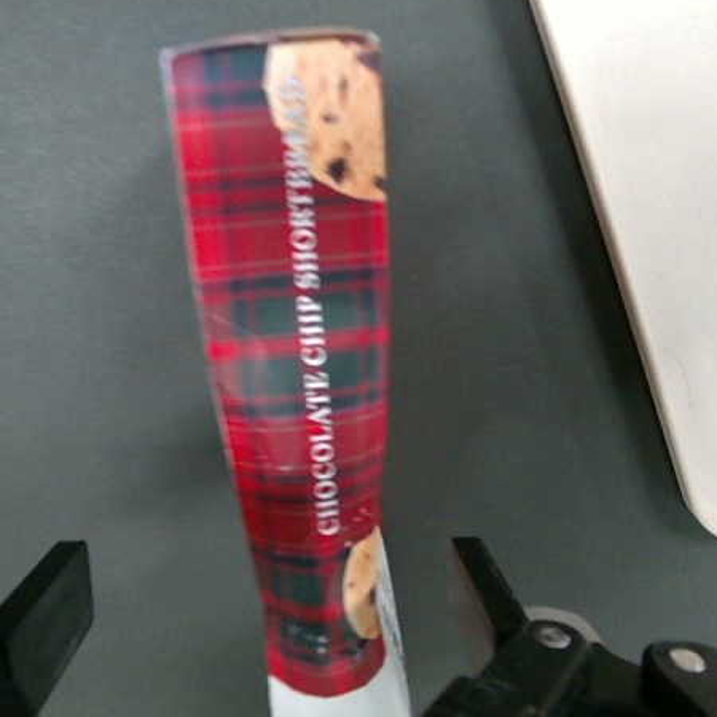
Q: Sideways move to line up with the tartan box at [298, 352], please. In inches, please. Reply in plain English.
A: The left/right displacement of the tartan box at [298, 352] relative to the tool tip is 0.4 in right.
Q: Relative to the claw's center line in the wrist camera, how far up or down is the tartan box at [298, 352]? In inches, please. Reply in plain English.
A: In the end effector frame, the vertical misalignment between the approach axis and the tartan box at [298, 352] is 2.3 in up.
